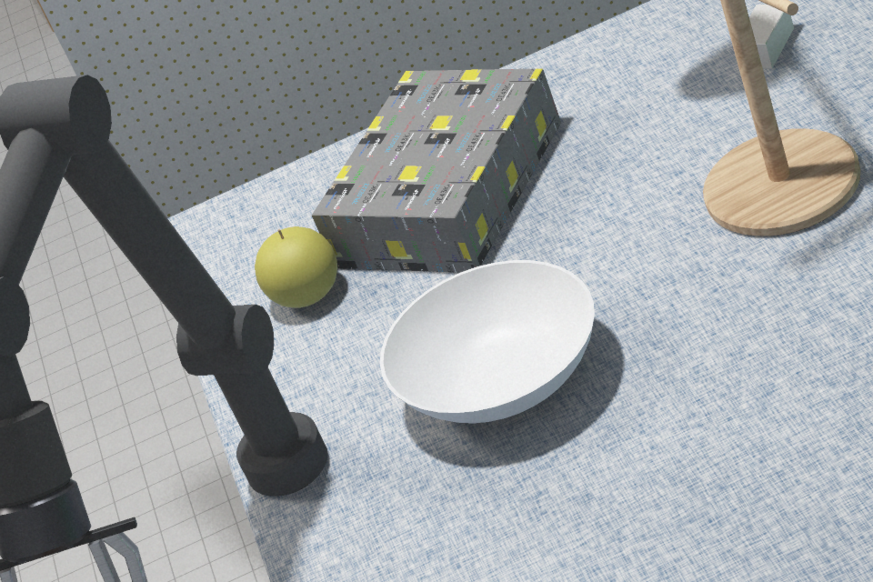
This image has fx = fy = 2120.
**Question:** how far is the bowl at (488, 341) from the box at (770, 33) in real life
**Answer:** 0.43 m

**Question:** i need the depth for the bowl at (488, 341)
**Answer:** 1.82 m

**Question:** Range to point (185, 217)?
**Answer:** 2.13 m

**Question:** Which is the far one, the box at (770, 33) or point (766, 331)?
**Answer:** the box at (770, 33)

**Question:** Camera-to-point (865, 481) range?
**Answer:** 1.57 m

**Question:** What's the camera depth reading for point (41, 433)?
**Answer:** 1.45 m

